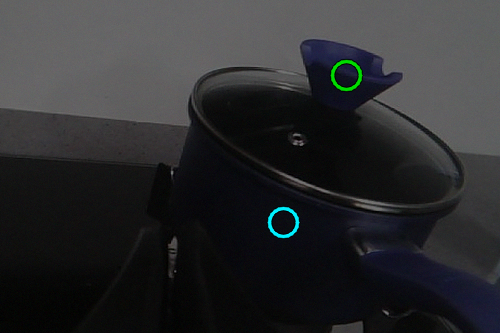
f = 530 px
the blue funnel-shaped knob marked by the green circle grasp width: 4.5 centimeters.
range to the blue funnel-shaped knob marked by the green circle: 28.7 centimeters.
